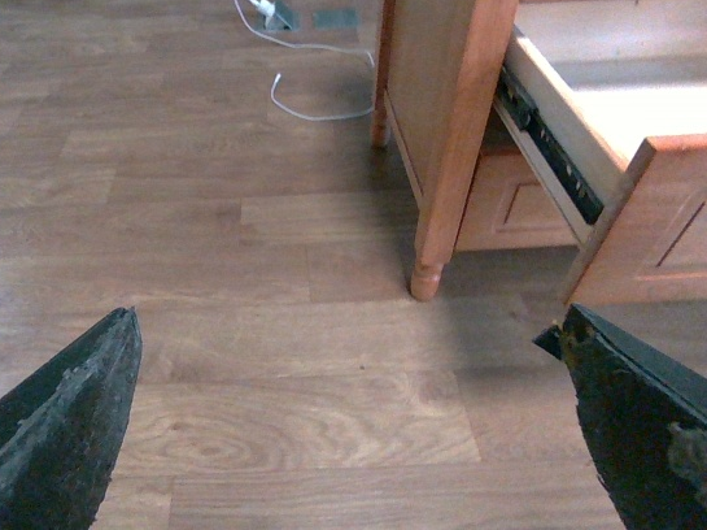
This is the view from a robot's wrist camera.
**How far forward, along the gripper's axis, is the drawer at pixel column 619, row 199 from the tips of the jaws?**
7.7 in

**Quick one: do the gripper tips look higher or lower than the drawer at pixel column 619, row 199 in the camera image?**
lower

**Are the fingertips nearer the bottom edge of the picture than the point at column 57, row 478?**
no

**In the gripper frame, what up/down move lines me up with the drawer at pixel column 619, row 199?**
2.8 in down

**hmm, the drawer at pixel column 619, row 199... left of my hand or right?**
right

